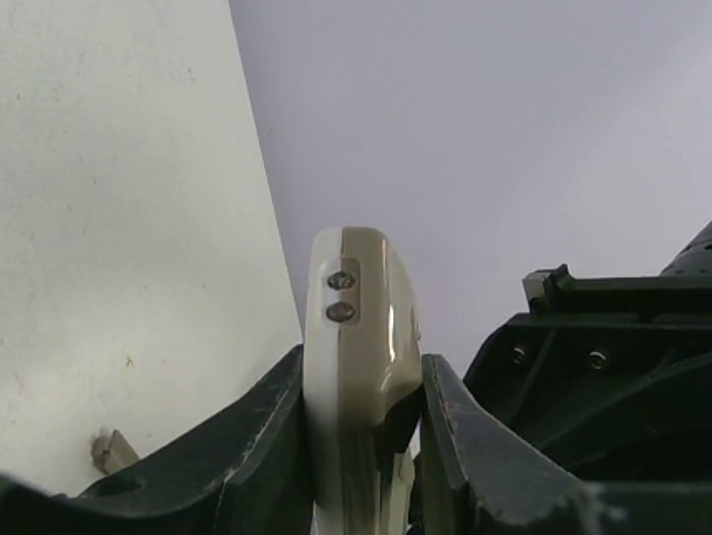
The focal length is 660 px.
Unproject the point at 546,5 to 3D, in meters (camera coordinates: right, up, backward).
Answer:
(0.228, 0.312, -0.773)

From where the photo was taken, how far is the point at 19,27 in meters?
0.37

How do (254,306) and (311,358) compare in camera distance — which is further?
(254,306)

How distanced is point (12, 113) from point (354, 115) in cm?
51.3

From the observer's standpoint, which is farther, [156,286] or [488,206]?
[488,206]

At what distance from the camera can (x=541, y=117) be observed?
2.597ft

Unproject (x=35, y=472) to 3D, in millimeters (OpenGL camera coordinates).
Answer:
(-152, -98, -314)

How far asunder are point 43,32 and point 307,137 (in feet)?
1.49

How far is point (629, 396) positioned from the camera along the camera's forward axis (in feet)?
0.57

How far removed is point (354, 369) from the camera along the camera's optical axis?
0.361 feet

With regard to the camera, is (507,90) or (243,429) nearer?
(243,429)

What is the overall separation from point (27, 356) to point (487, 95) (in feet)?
2.05

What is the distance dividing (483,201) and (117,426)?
0.55 meters

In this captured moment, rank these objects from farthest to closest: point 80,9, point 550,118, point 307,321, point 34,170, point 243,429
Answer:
1. point 550,118
2. point 80,9
3. point 34,170
4. point 307,321
5. point 243,429

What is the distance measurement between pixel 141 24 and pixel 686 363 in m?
0.50

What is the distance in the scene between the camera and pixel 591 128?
78.6 cm

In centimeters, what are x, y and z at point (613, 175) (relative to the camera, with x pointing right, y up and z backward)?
(31.7, 11.3, -79.0)

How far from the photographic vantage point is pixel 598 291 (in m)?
0.22

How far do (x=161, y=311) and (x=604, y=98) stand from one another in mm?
585

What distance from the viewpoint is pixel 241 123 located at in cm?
75.5

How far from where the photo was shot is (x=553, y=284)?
22.5 cm

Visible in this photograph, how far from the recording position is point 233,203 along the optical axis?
67.1 cm

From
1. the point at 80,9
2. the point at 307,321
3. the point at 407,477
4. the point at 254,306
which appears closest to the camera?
the point at 307,321
